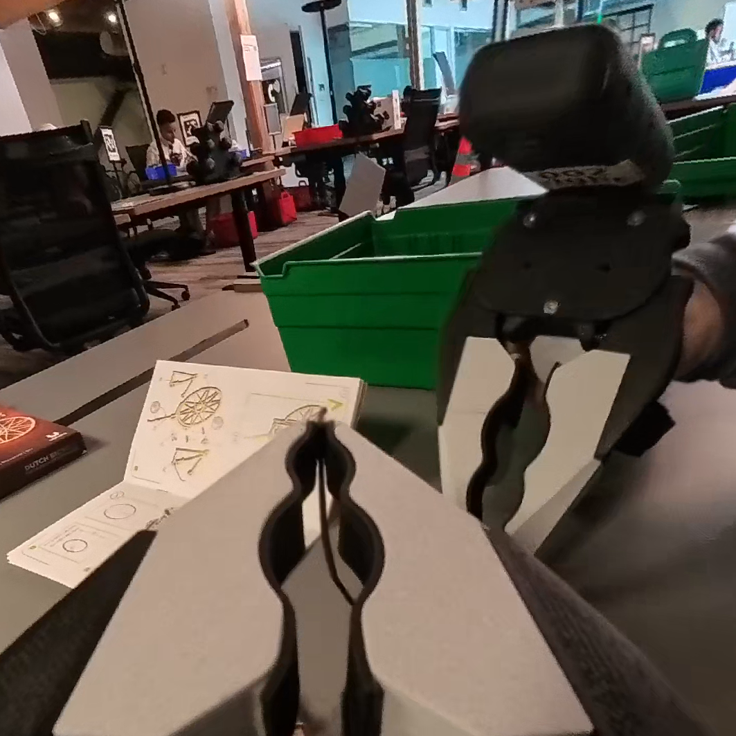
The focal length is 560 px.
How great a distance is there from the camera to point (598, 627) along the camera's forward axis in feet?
0.25

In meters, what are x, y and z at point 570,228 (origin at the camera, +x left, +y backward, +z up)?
(-0.080, -0.247, 0.052)

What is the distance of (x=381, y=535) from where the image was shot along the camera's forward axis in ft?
0.30

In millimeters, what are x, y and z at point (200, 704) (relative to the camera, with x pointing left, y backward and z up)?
(20, -59, -40)

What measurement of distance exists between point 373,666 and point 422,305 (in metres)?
0.35

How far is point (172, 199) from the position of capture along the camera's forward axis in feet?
9.47

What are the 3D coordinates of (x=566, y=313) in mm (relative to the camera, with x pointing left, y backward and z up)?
(-76, -234, 18)

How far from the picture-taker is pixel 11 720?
0.182 ft

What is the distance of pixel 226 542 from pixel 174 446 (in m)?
0.29

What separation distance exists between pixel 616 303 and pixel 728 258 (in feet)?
0.26

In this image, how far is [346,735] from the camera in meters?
0.17

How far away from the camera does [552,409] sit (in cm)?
22.7

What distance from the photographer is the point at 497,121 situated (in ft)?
0.60

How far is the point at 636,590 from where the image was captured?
0.23m

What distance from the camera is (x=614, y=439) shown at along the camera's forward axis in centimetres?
21.3
